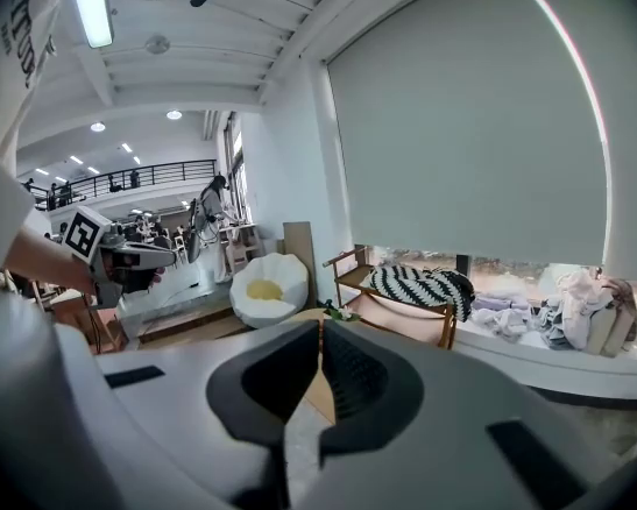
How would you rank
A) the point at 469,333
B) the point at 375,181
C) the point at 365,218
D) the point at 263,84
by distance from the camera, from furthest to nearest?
the point at 263,84 > the point at 365,218 > the point at 375,181 > the point at 469,333

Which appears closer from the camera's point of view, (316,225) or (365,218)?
(365,218)

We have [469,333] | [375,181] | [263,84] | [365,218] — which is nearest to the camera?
[469,333]

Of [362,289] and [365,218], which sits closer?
[362,289]

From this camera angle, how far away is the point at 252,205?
313.0 centimetres

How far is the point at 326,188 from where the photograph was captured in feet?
4.564

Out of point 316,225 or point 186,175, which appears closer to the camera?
point 316,225

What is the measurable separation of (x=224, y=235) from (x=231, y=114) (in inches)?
201.16

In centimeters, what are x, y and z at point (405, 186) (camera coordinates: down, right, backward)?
(-45.0, 58.8, -105.0)

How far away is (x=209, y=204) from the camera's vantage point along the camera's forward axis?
2048mm

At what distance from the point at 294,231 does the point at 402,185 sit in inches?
50.80

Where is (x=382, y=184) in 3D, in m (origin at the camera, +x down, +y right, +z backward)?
(-0.515, 0.473, -1.186)

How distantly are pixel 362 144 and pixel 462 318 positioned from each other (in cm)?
132.4

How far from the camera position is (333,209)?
1453mm

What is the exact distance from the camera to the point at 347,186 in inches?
57.87

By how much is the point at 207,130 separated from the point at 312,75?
6495 mm

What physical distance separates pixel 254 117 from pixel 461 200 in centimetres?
297.7

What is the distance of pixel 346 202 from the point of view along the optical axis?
1516mm

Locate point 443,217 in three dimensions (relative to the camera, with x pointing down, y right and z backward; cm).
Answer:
(-21.6, 75.5, -91.2)

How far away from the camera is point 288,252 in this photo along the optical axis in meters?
2.240

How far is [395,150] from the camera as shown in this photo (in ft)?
3.336

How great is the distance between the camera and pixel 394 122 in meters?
0.945

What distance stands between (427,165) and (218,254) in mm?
2550
